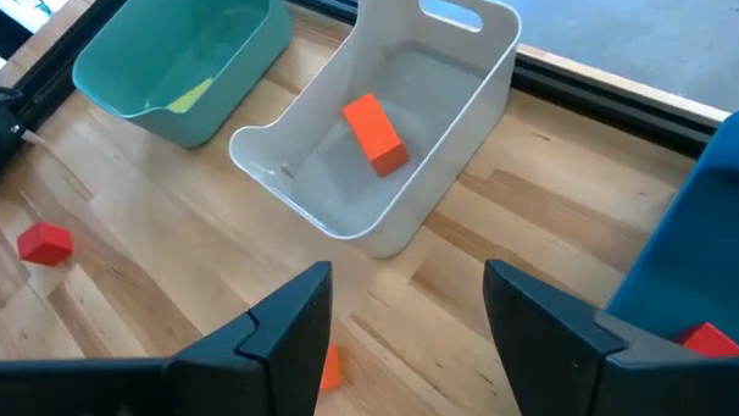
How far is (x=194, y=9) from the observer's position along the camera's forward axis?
456 mm

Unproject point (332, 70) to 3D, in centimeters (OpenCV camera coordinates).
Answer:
(-3.1, -11.6, 33.4)

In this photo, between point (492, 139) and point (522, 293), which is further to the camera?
point (492, 139)

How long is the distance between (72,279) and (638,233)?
50.3 centimetres

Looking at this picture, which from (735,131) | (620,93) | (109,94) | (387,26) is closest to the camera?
(735,131)

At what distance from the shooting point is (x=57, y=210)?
443 mm

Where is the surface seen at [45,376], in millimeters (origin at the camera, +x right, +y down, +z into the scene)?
(-29, 15, 36)

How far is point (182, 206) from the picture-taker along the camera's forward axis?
392 mm

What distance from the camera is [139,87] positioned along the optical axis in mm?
448

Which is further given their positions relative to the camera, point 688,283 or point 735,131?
point 688,283

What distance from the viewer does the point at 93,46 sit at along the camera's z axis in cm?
40.0

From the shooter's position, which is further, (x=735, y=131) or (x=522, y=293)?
(x=735, y=131)

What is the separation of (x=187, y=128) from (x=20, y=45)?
0.516 meters

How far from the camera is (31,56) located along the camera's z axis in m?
0.580

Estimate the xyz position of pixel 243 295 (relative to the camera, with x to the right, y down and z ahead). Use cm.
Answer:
(-10.7, 7.4, 33.5)

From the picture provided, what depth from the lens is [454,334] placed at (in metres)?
0.276

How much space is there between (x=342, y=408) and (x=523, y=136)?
0.813ft

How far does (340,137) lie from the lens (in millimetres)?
363

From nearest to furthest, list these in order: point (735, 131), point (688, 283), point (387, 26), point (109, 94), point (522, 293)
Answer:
point (522, 293)
point (735, 131)
point (688, 283)
point (387, 26)
point (109, 94)

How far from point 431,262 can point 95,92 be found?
36.9cm

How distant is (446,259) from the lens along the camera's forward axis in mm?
297

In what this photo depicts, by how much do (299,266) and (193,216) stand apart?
131mm

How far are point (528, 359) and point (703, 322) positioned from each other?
20.4cm
